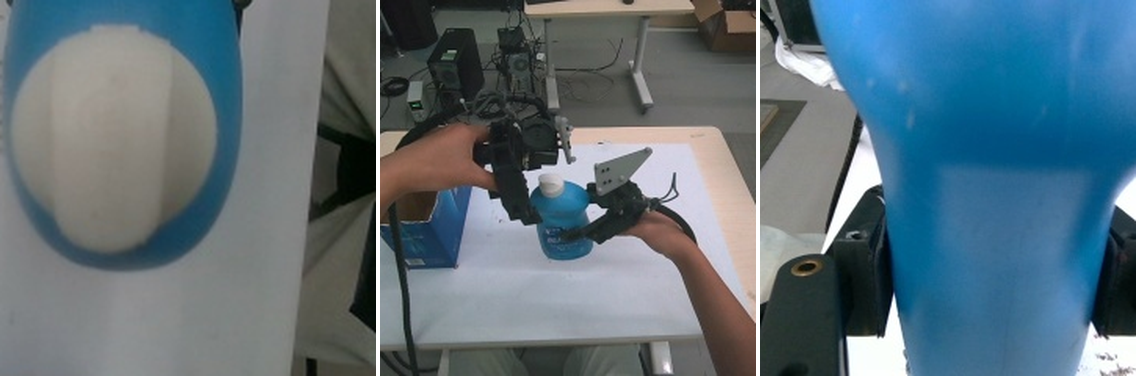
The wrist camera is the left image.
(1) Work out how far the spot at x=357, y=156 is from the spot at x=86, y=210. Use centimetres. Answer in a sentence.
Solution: It's about 55.6 cm.
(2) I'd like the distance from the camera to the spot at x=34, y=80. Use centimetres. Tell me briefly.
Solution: 7.7 cm from the camera.
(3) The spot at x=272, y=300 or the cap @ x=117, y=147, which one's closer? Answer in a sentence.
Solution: The cap @ x=117, y=147 is nearer.
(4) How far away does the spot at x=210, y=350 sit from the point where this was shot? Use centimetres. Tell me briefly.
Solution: Close to 37.4 cm.
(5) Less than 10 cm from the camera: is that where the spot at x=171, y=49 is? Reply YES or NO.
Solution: YES
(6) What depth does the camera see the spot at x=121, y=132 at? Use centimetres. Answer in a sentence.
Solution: It's about 7.6 cm away.
